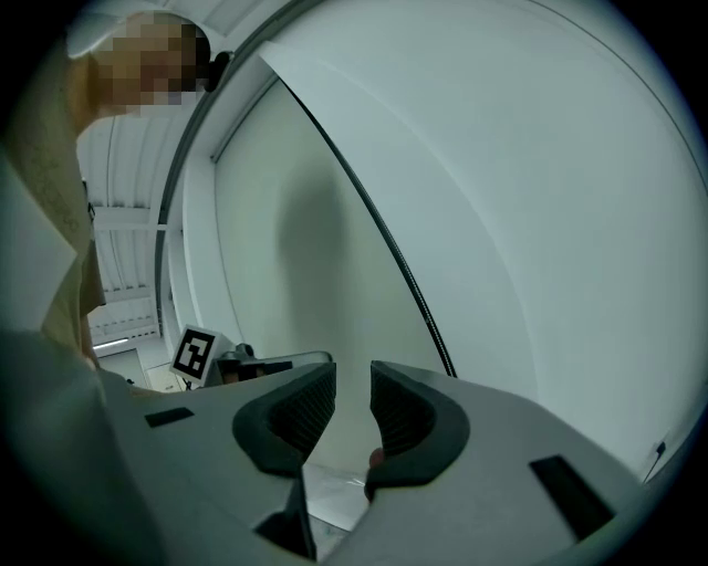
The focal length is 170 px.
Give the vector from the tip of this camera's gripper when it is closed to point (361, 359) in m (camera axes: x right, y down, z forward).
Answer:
(0.037, 0.149, 0.295)

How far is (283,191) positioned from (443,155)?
0.509 metres

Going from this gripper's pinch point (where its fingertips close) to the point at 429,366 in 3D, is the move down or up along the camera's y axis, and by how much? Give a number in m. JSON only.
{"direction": "down", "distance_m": 0.135}

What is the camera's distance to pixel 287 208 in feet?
1.715

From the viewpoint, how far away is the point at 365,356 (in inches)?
15.57

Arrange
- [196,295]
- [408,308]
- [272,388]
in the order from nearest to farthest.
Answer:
[272,388] → [408,308] → [196,295]

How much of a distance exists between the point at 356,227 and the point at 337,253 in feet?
0.274

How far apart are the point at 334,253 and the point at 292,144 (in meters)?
0.525

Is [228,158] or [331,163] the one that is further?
[228,158]

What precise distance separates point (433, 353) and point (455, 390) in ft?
1.021

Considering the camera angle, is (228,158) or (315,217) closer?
(315,217)

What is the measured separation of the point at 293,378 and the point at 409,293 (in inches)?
12.16

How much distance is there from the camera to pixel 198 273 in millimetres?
615

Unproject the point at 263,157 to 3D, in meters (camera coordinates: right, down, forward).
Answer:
(-0.395, -0.569, 0.617)

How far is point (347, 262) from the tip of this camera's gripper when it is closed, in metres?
0.325

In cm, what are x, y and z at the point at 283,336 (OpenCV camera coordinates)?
(-22.7, 19.3, 53.8)

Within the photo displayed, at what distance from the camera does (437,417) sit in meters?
0.046

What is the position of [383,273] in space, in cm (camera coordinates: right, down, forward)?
(7.6, -1.6, 37.1)

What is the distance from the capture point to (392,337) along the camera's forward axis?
36.4 centimetres

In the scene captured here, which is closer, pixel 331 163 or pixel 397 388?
pixel 397 388

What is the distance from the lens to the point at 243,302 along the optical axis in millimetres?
659

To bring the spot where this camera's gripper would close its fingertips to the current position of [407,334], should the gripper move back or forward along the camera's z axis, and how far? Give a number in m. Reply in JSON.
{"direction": "forward", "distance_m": 0.240}

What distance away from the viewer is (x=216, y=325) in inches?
23.62

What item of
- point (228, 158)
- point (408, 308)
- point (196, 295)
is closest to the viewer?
point (408, 308)

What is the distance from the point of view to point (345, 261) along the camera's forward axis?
1.373ft

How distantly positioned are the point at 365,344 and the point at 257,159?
924 millimetres

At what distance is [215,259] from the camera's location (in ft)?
2.317
